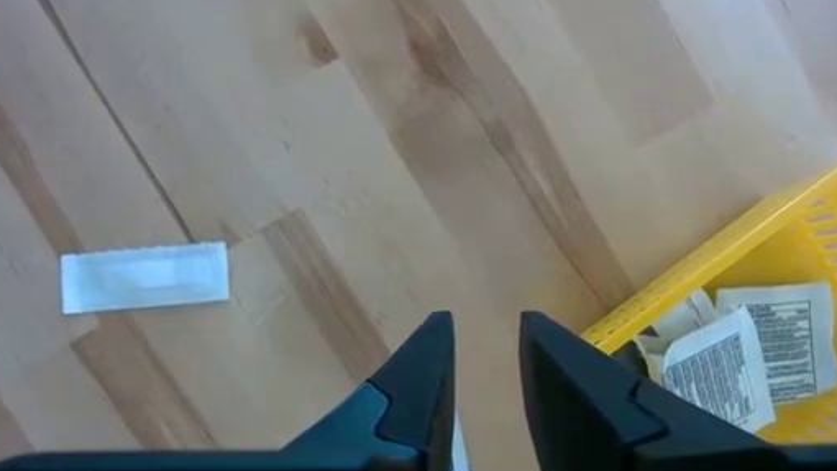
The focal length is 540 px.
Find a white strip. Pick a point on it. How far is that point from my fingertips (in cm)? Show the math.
Where the fingertips would meet: at (499, 340), depth ≈ 10.9 cm
White strip: at (163, 276), depth ≈ 20.4 cm
Forward = object depth - fingertip depth = 20.4 - 10.9 = 9.5 cm
Right of the fingertips ≈ -11.9 cm
Down from the fingertips ≈ -0.8 cm
Straight-line distance = √(forward² + right² + down²) = √(9.5² + (-11.9)² + (-0.8)²) = 15.2 cm
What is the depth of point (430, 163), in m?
0.217
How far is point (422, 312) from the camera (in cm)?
21.5
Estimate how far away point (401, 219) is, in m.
0.215
